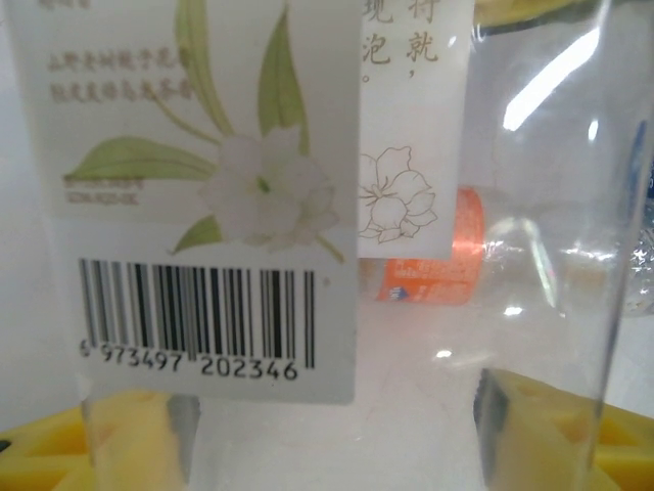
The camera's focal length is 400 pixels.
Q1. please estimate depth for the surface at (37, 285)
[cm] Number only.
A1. 23.5

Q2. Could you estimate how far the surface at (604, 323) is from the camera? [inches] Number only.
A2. 10.1

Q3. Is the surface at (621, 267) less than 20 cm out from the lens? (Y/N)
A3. N

